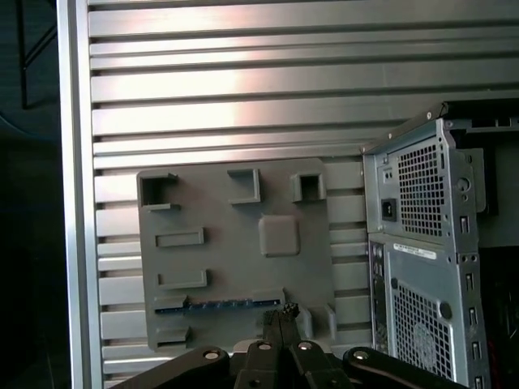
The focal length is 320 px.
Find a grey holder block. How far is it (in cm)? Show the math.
Position in the image: (309, 188)
Opposite edges: (291, 188), (324, 185)
Size in pixels = √((324 − 291)² + (188 − 185)²) = 33 px
Actual size ≈ 3.5 cm
Depth = focal length × actual size ÷ size in pixels = 320 × 3.5 ÷ 33 = 33.9 cm
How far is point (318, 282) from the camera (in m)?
0.37
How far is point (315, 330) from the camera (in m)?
0.34
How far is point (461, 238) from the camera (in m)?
0.21
